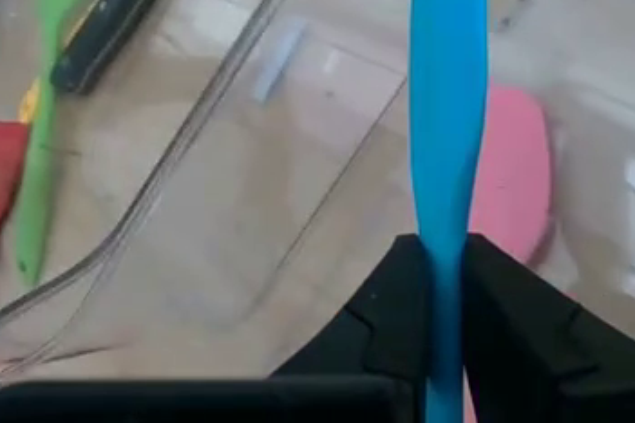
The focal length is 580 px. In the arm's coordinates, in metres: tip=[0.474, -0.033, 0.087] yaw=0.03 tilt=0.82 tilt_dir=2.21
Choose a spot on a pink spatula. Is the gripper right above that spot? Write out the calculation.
Pink spatula: pixel (509, 174)
Going straight down, the gripper lands at: (553, 278)
Offset right in the image: about -0.008 m
Offset up in the image: about 0.031 m
Image right, in the arm's axes = (cos(yaw), sin(yaw)) = (cos(0.03), sin(0.03)) = (1.000, 0.030)
Image up, in the arm's axes = (-sin(yaw), cos(yaw)) = (-0.030, 1.000)
Move = offset right * image right + offset up * image up = -0.008 * (1.000, 0.030) + 0.031 * (-0.030, 1.000) = (-0.009, 0.031) m
New position = tip + move = (0.474, -0.033) + (-0.009, 0.031) = (0.465, -0.002) m
Length of the move = sqrt((-0.009)^2 + 0.031^2) = 0.032 m
Lined up (within 0.02 m)? 0.032 >= 0.02, so no
